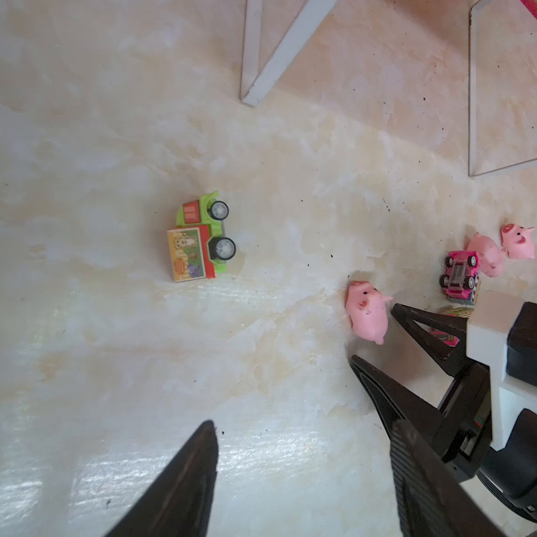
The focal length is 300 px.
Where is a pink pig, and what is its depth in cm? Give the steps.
Pixel: (364, 303)
Endpoints: (345, 308), (386, 315)
Span in the image = √((386 - 345)² + (315 - 308)²) = 42 px
Actual span ≈ 3.5 cm
Distance = focal length × actual span / span in the image = 300 × 3.5 / 42 = 25.0 cm
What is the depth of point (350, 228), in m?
0.268
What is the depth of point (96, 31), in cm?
17.8
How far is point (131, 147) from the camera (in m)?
0.185
